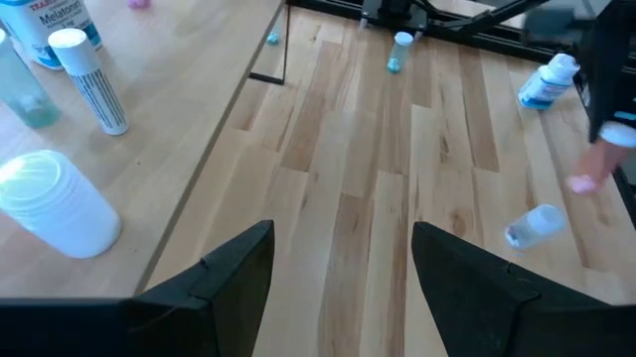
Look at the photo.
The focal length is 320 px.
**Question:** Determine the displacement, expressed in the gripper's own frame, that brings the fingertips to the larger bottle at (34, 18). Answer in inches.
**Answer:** 8.3in to the left, 3.4in up, 6.0in forward

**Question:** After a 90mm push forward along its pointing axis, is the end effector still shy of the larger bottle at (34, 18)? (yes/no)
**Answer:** yes

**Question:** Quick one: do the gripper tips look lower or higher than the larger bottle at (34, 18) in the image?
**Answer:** lower

